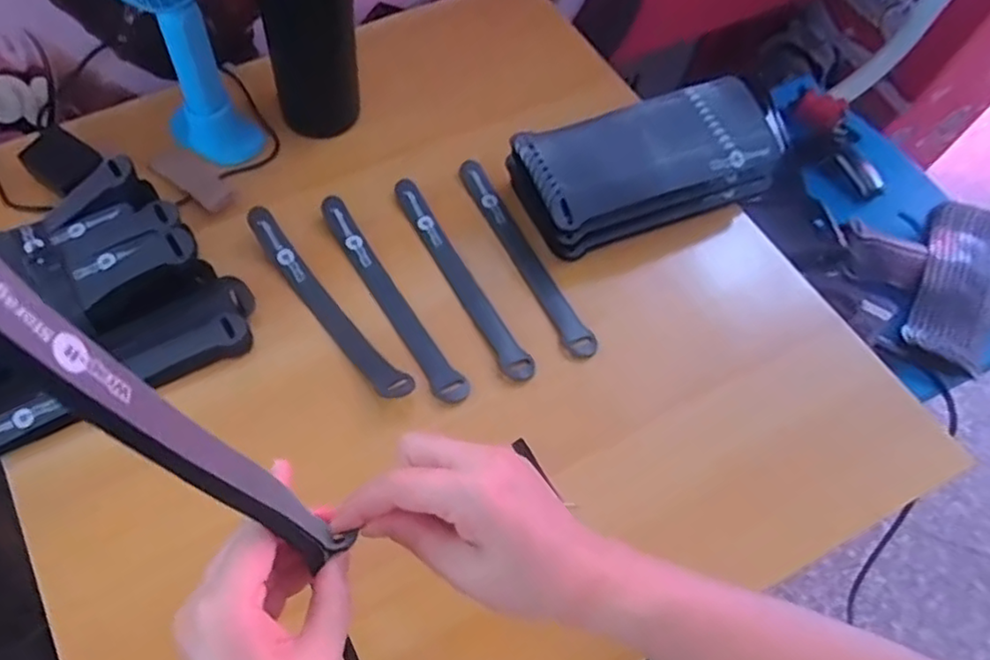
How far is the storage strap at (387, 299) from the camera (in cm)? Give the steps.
Endpoints: (322, 203), (460, 401)
Actual size ≈ 18.1 cm
Apparent size = √((460 - 322)² + (401 - 203)²) = 241 px
Focal length ≈ 650 px
Distance = focal length · actual size / apparent size = 650 · 18.1 / 241 = 48.8 cm
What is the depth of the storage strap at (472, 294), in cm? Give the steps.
Endpoints: (396, 184), (526, 380)
Actual size ≈ 18.0 cm
Apparent size = √((526 - 396)² + (380 - 184)²) = 235 px
Distance = focal length · actual size / apparent size = 650 · 18.0 / 235 = 49.8 cm
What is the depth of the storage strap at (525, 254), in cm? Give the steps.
Endpoints: (461, 164), (590, 357)
Actual size ≈ 18.2 cm
Apparent size = √((590 - 461)² + (357 - 164)²) = 232 px
Distance = focal length · actual size / apparent size = 650 · 18.2 / 232 = 51.0 cm
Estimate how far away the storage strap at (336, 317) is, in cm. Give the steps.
Endpoints: (248, 215), (404, 396)
Actual size ≈ 17.6 cm
Apparent size = √((404 - 248)² + (396 - 215)²) = 239 px
Distance = focal length · actual size / apparent size = 650 · 17.6 / 239 = 47.9 cm
